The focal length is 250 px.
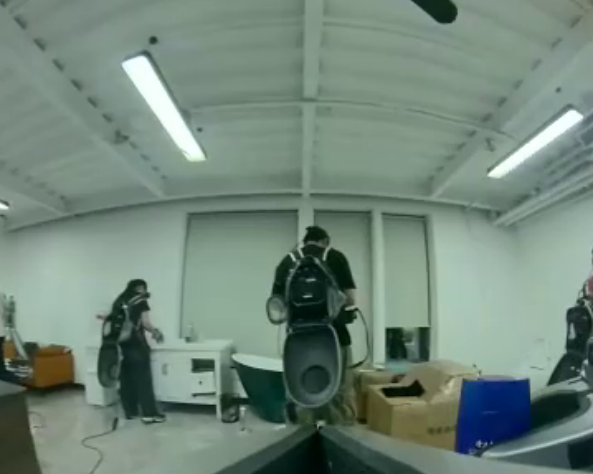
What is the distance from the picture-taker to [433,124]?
2.365m

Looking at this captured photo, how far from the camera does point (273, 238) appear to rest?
356.4 cm

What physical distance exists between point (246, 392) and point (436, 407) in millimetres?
1905

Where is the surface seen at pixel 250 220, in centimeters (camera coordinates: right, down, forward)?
(-66.0, -24.6, 365.7)

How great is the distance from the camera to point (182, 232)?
3.500m

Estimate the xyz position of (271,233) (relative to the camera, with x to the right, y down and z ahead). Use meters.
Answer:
(-0.349, -0.052, 3.589)

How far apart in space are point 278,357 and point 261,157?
2.557 m

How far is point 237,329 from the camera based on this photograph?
3.161m

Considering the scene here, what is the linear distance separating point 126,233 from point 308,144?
2.926 m

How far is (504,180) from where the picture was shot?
293.3cm

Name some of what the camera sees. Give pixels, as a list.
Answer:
- blue bin (494, 417)

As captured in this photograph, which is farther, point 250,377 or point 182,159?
point 182,159

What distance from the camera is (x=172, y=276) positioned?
3.289m

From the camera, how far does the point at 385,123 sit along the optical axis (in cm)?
244.6

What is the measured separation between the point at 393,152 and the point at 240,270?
2465 mm

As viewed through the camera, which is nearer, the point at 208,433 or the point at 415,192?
the point at 208,433

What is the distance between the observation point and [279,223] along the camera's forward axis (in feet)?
11.922

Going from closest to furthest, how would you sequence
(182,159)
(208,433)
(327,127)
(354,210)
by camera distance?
(208,433), (327,127), (182,159), (354,210)
